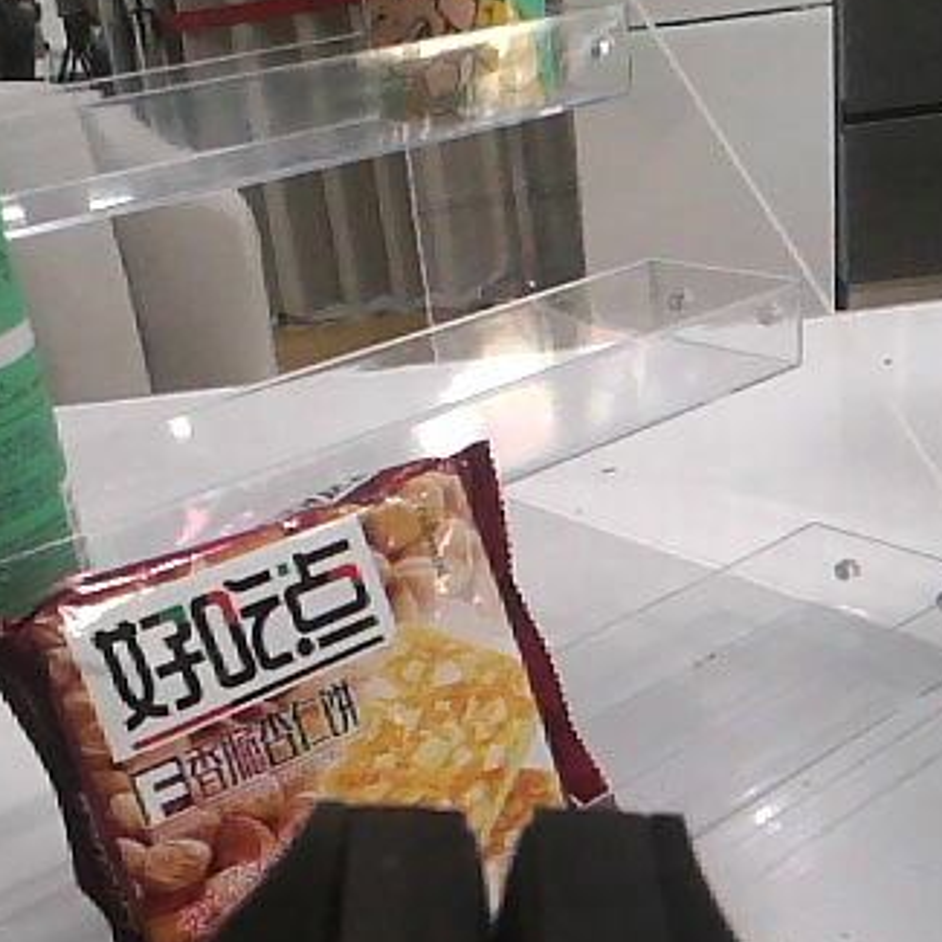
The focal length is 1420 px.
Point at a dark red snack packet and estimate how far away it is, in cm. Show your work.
Pixel: (346, 650)
Endpoints: (63, 807), (541, 640)
Size in pixels = √((541 - 63)² + (807 - 640)²) = 506 px
Actual size ≈ 13.6 cm
Depth = focal length · actual size / size in pixels = 1420 · 13.6 / 506 = 38.2 cm
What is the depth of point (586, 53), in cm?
51.0
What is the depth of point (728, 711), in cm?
48.9
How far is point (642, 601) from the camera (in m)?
0.57
